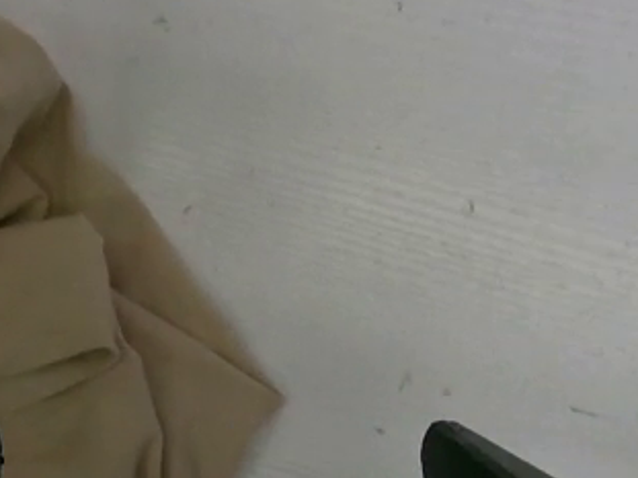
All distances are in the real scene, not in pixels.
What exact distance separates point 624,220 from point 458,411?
0.087 metres

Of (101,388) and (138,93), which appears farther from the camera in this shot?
(138,93)

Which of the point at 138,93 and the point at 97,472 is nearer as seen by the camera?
the point at 97,472

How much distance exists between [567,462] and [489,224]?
88 millimetres

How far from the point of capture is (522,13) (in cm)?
30.1

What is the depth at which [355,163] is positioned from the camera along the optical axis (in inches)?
11.78

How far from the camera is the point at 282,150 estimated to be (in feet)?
0.985

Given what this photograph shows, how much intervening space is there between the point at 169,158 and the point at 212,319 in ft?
0.202

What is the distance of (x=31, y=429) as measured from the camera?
0.278 metres

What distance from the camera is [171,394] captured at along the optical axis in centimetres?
29.3

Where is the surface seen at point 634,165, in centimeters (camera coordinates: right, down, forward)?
(10.7, -2.4, 29.6)

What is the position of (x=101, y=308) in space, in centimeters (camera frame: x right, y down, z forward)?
(-7.4, 2.4, 26.8)

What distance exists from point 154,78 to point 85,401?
0.399ft

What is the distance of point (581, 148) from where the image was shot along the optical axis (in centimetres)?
29.7

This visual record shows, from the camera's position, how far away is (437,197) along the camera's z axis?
297 mm

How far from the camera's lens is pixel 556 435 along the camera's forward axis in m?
0.290

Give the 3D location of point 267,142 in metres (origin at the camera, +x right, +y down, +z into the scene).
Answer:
(-0.019, -0.034, 0.301)

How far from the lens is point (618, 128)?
29.7 centimetres

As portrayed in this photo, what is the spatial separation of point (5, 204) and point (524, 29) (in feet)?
0.628

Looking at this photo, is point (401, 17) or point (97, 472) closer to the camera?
point (97, 472)

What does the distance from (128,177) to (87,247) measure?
0.040 meters
